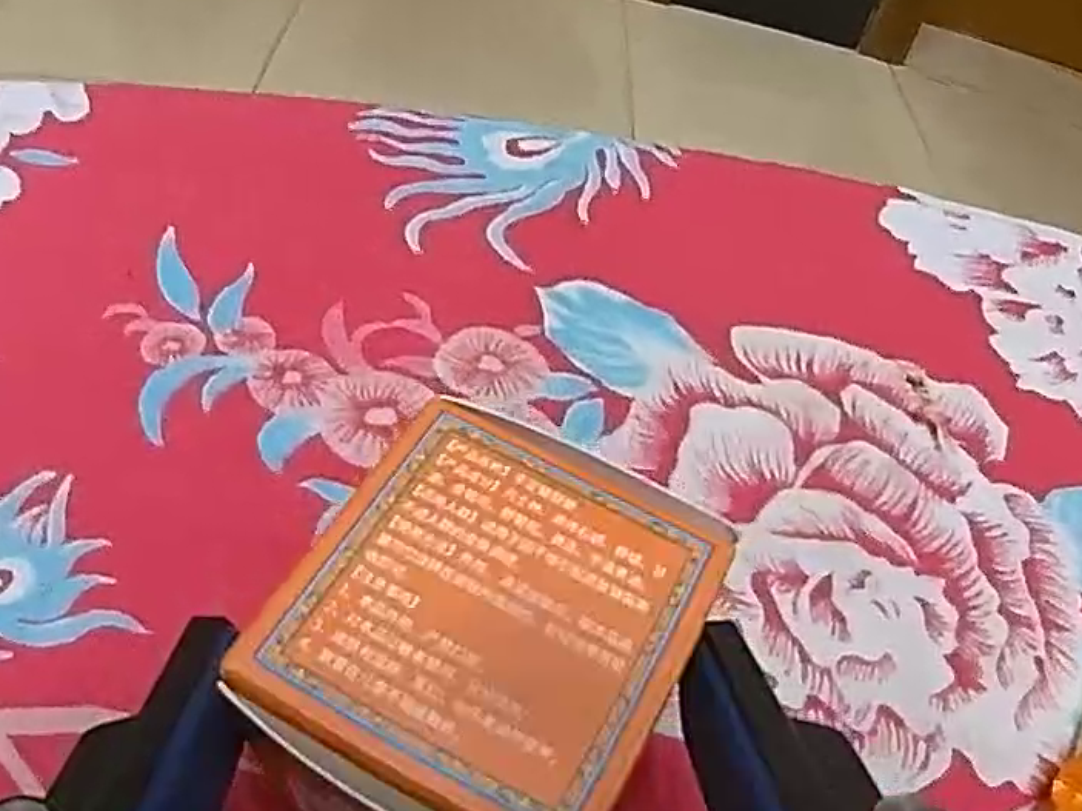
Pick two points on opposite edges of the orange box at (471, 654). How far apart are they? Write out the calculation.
Actual span ≈ 4.2 cm
Endpoints: (300, 565), (641, 742)
Span in the image = √((641 - 300)² + (742 - 565)²) = 384 px
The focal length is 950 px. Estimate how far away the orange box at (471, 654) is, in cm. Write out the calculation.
Depth = focal length · actual span / span in the image = 950 · 4.2 / 384 = 10.4 cm
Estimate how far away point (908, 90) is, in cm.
144.6
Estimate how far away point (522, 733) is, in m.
0.095
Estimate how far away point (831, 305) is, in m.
0.219
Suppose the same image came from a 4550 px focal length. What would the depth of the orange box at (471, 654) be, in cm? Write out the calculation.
Depth = focal length · actual span / span in the image = 4550 · 4.2 / 384 = 49.8 cm
